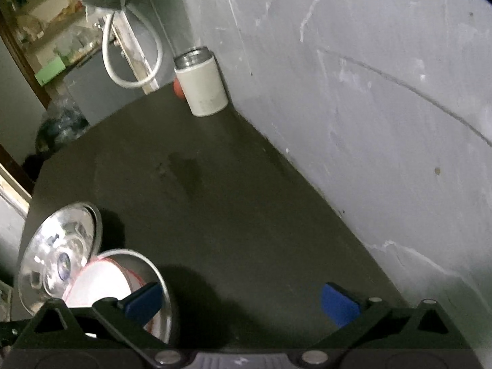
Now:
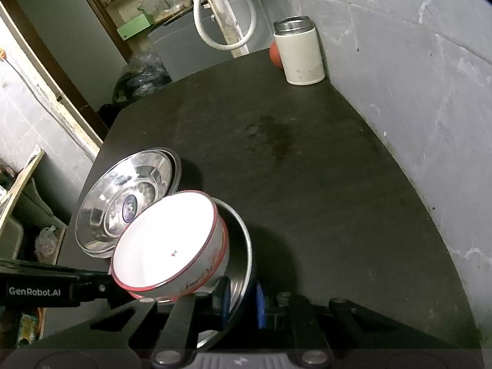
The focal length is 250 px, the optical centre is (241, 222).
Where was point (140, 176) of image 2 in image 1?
[67, 233]
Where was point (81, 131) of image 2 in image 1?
[10, 189]
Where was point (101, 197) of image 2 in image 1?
[36, 259]
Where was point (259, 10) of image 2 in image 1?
[165, 42]
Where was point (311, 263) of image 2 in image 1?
[233, 289]
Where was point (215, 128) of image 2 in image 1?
[129, 174]
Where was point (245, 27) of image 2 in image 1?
[153, 61]
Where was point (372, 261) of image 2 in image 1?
[290, 274]
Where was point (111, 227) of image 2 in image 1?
[51, 287]
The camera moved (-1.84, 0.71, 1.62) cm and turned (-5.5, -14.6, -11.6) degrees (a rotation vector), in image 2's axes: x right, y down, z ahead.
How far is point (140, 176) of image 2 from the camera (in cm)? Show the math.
In image 1: (67, 233)
Lens distortion: too large to triangulate
Estimated depth: about 31.6 cm
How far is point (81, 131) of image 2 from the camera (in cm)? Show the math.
In image 1: (10, 189)
Lens distortion: too large to triangulate
Estimated depth: about 85.3 cm
